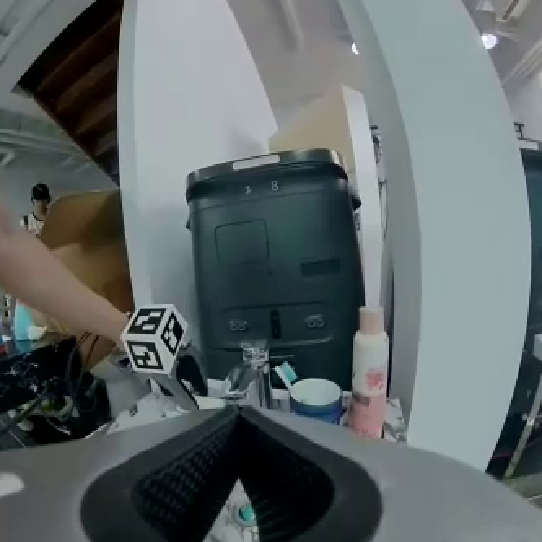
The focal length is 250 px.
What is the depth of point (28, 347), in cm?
62.2
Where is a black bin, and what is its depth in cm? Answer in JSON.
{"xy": [271, 271], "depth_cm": 69.2}
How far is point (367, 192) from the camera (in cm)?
141.7
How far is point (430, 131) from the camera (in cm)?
28.8
